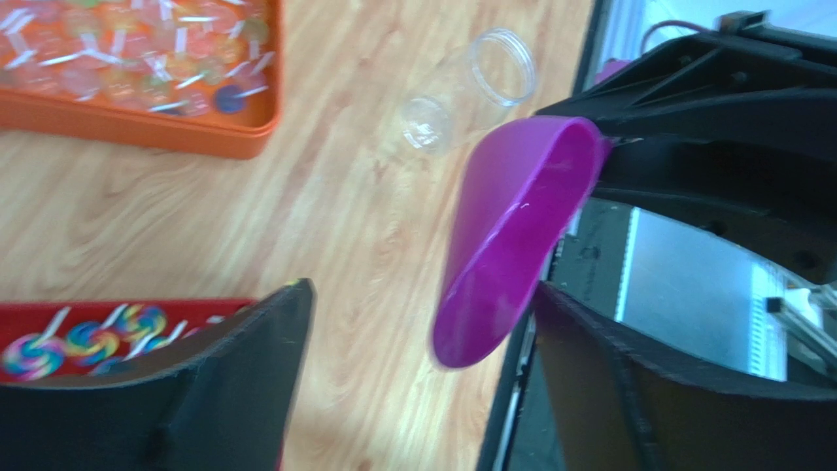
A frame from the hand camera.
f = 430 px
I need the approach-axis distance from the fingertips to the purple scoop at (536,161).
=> 0.9 in
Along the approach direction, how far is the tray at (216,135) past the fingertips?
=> 6.4 in
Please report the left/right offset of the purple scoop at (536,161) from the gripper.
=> right: 1.4 in
